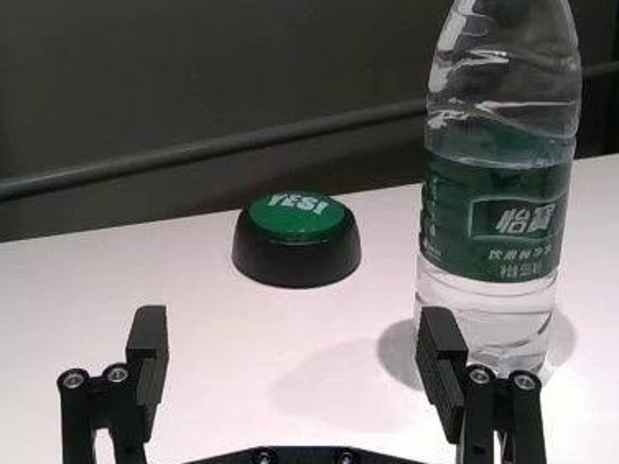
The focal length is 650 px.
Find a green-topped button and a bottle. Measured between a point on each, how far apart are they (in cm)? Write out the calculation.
Green-topped button: at (295, 241), depth ≈ 39.3 cm
Bottle: at (504, 73), depth ≈ 26.7 cm
Gap in the image plane ≈ 11.8 cm
Depth gap = 39.3 − 26.7 = 12.6 cm
Straight-line distance = √(gap in the image plane² + depth gap²) = √(11.8² + 12.6²) = 17.3 cm
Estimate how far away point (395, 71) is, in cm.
105.0
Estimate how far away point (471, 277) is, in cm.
28.9
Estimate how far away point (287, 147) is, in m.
0.983
